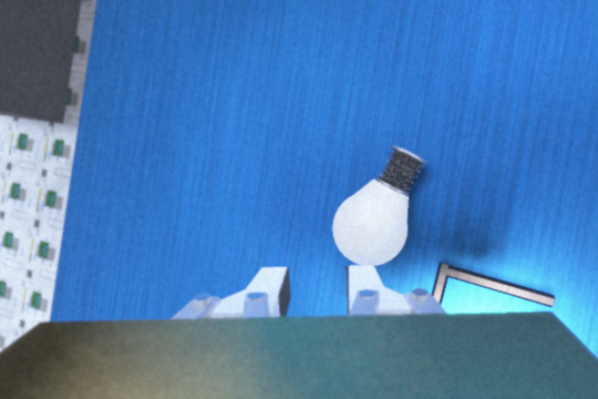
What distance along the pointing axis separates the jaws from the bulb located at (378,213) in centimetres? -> 2.5 centimeters.
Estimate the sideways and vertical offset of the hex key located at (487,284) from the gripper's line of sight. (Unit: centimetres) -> 7.1 centimeters right, 1.4 centimeters down.
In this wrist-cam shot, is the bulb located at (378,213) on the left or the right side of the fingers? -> Right.
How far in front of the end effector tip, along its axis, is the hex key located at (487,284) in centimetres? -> 2.7 centimeters.
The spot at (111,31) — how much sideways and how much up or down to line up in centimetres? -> 13.4 centimeters left, 10.3 centimeters up.
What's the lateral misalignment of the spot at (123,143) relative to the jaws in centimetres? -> 12.4 centimeters left.
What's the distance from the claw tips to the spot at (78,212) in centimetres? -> 19.2 centimeters.
